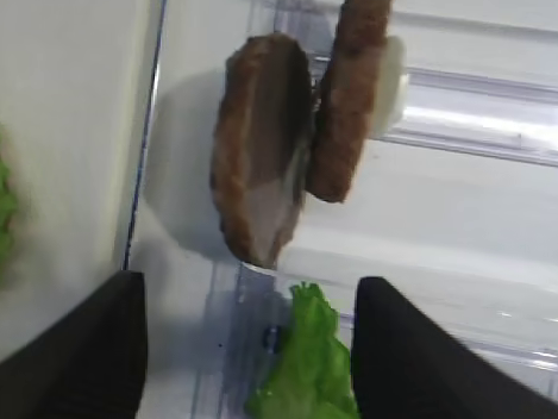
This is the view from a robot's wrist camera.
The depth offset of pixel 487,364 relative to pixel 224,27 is -0.187 meters.
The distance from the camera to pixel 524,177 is 0.267 meters.
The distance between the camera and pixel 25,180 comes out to 0.277 meters.
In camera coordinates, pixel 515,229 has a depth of 0.268 meters.
